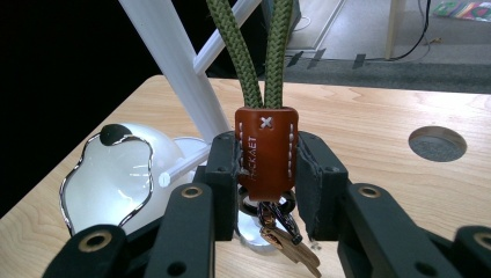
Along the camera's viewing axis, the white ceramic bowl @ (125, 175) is 0.301m out.
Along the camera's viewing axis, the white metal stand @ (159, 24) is 0.113m out.
